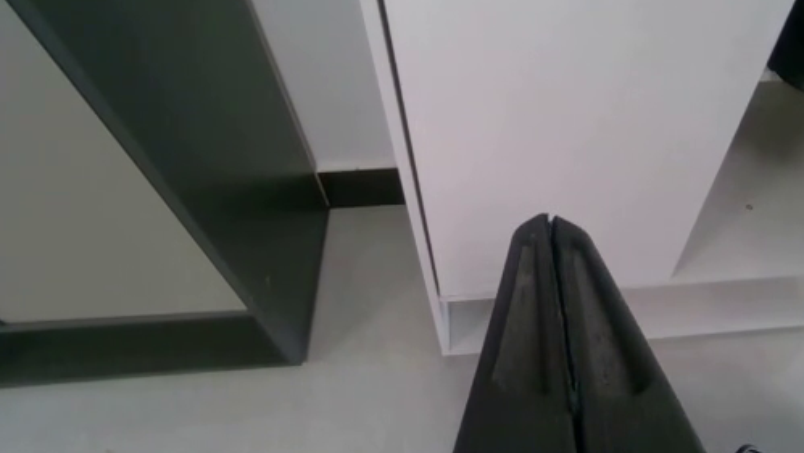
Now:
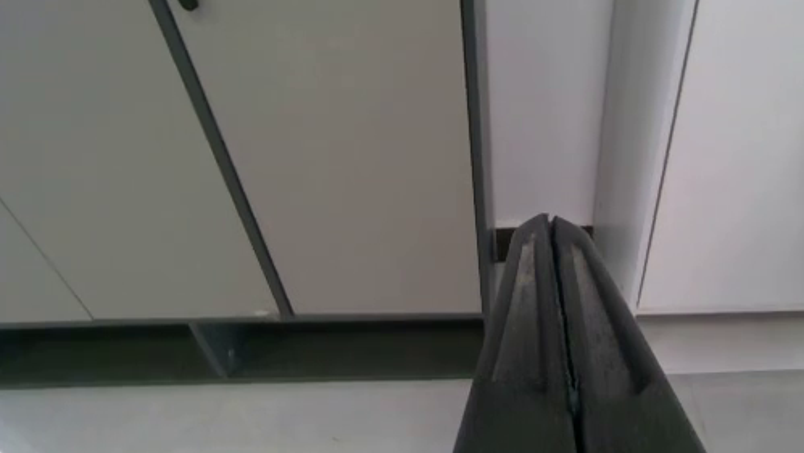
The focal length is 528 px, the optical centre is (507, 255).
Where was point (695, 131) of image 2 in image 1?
[441, 90]
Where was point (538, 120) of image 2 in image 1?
[335, 39]
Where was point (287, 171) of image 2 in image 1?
out of view
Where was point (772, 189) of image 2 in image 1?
[572, 159]
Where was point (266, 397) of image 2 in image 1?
[26, 398]
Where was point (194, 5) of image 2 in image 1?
out of view
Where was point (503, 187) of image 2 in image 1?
[316, 123]
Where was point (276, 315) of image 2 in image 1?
out of view
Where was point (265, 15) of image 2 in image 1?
out of view
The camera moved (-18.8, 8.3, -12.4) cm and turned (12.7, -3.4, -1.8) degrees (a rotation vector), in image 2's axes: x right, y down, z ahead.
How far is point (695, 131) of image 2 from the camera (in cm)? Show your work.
Match in image 1: (441, 90)
Lens distortion: small
Without the rotation = (441, 90) rotated by (-12.7, 3.4, 1.8) degrees = (478, 211)
Shift in x = 478 - 695 = -217 px
Pixels from centre = 478 - 507 = -29 px
Depth = (focal length · move right - pixels from centre · move ahead) / shift = (528 · (-18.8) - (-29) · (-12.4)) / (-217) = (-9926.4 - 359.6) / (-217) = -10286 / (-217) = 47.4 cm
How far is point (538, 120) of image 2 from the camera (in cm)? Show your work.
Match in image 1: (335, 39)
Lens distortion: small
Without the rotation = (335, 39) rotated by (-12.7, 3.4, 1.8) degrees = (383, 164)
Shift in x = 383 - 538 = -155 px
Pixels from centre = 383 - 507 = -124 px
Depth = (focal length · move right - pixels from centre · move ahead) / shift = (528 · (-18.8) - (-124) · (-12.4)) / (-155) = (-9926.4 - 1537.6) / (-155) = -11464 / (-155) = 74.0 cm
